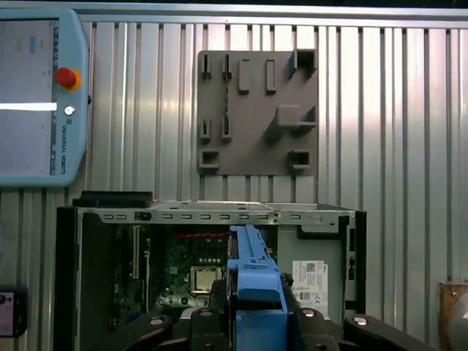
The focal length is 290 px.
**Question:** In the image, is the grey moulded holder at (257, 96) up or down from the white sticker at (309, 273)?
**Answer:** up

**Question:** In the photo, does the grey moulded holder at (257, 96) lie right or left of the phone?
**Answer:** right

**Question:** Is the width of the grey moulded holder at (257, 96) smaller than 0.3m?
**Answer:** Yes

